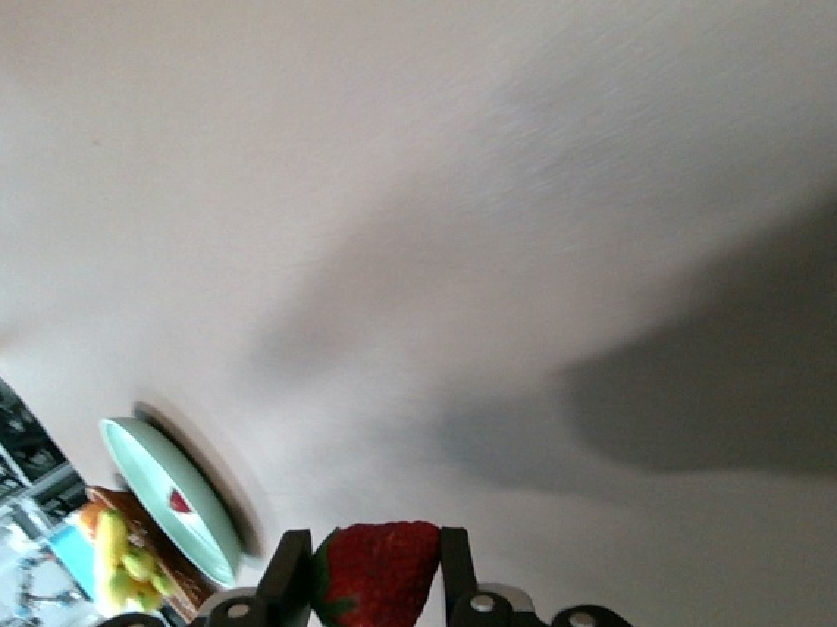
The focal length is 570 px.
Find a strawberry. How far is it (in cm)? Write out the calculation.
Position in the image: (372, 568)
Edge pixels: (313, 585), (429, 585)
Size in pixels = 429 - 313 = 116 px
True size ≈ 2.8 cm
Depth = focal length · true size / size in pixels = 570 · 2.8 / 116 = 13.8 cm
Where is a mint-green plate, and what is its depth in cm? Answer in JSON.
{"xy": [153, 485], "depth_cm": 56.5}
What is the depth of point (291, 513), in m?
0.39
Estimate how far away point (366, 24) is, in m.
0.15
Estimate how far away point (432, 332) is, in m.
0.20
